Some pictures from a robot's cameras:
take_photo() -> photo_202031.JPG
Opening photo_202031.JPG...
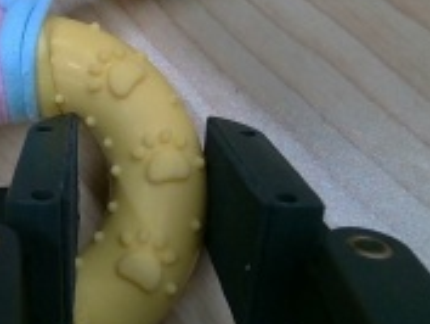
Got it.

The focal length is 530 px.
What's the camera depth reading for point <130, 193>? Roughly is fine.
9 cm

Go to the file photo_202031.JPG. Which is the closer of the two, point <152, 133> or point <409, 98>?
Point <152, 133>

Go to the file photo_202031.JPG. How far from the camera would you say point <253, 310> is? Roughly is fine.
8 cm

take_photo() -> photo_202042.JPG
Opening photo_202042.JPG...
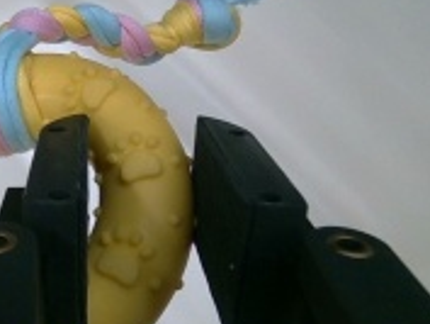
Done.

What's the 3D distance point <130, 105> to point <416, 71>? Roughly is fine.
15 cm

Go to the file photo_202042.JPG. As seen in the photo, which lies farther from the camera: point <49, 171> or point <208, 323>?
Point <208, 323>

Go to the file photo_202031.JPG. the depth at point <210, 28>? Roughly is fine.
12 cm

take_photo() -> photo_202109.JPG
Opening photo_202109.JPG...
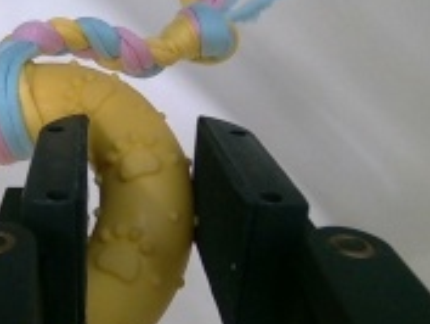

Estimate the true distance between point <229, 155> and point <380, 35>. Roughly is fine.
15 cm

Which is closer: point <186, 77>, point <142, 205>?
Point <142, 205>

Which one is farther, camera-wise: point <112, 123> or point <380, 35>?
Point <380, 35>

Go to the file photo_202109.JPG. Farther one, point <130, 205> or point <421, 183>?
Point <421, 183>

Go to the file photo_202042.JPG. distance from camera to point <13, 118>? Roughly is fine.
9 cm

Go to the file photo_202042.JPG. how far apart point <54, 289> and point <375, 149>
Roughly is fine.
21 cm

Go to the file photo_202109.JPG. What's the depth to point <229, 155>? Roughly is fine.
9 cm

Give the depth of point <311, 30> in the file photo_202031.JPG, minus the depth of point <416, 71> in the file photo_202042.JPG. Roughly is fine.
-9 cm

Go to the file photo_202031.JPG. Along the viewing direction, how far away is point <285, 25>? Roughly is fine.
13 cm

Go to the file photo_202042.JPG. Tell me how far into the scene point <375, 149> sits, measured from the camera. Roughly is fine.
26 cm

